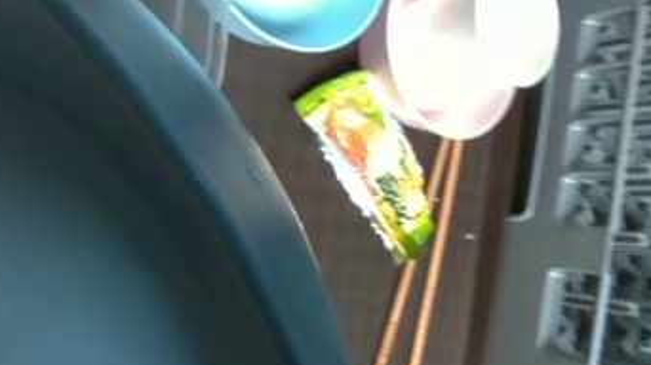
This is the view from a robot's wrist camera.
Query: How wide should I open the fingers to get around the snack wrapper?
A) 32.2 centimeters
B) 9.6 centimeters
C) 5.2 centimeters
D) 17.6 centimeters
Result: C
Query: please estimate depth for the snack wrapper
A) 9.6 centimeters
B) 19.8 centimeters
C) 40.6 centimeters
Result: C
